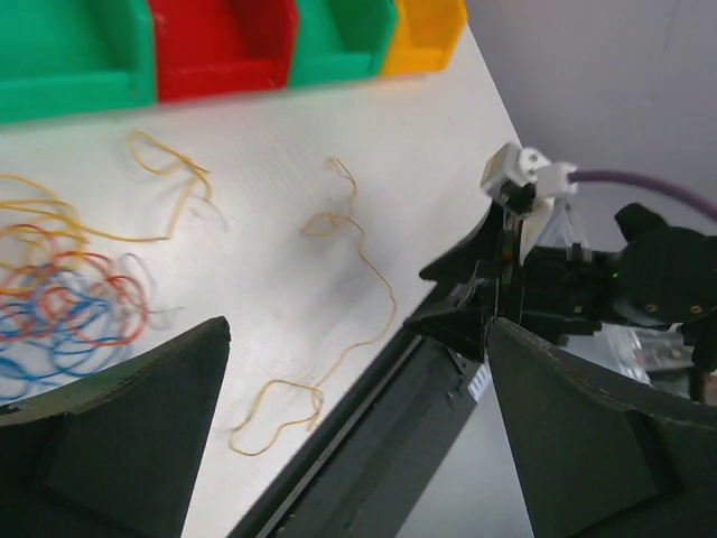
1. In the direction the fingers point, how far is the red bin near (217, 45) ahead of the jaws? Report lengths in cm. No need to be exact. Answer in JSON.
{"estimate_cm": 33}
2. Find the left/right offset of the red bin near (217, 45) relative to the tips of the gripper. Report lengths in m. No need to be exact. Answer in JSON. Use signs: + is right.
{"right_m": -0.13}
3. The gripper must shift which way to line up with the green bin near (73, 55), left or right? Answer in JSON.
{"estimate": "left"}
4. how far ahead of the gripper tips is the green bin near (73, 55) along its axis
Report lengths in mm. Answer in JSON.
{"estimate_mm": 248}
